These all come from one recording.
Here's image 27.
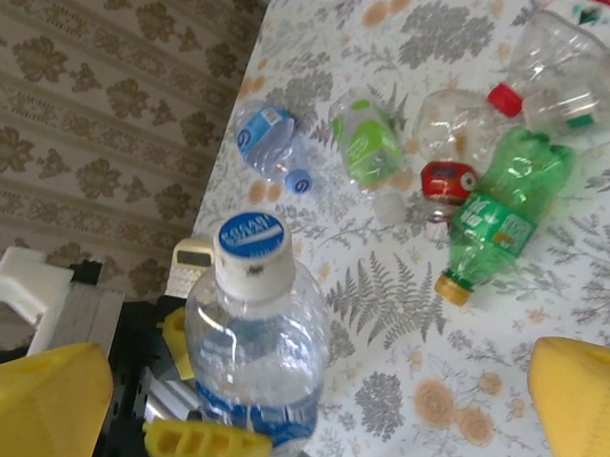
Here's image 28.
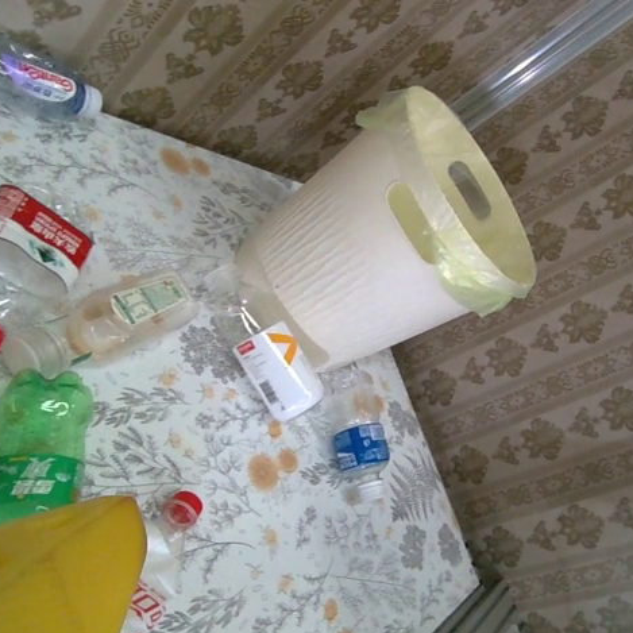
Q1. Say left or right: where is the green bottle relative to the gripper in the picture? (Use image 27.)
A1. Right

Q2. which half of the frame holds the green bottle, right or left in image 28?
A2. Left

